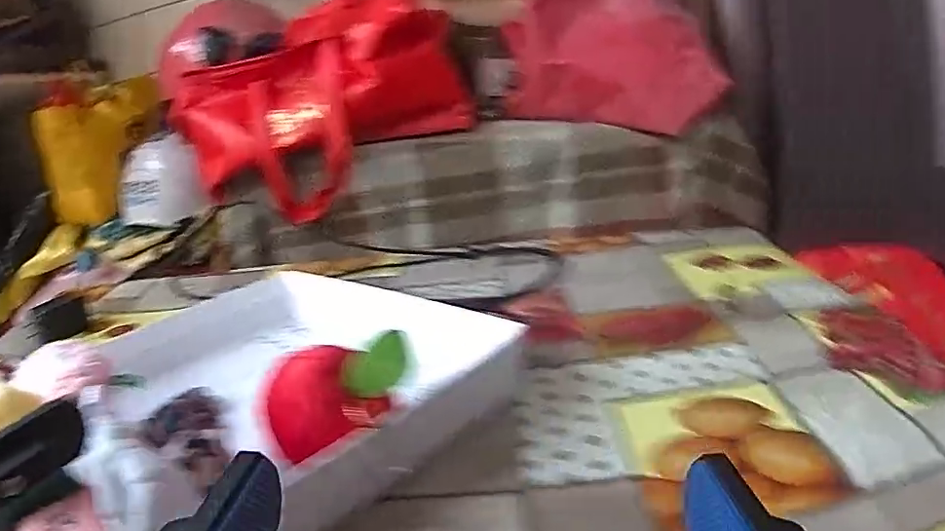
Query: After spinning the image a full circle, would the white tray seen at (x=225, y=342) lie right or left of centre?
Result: Left.
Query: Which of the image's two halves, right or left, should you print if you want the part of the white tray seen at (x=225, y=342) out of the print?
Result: Right.
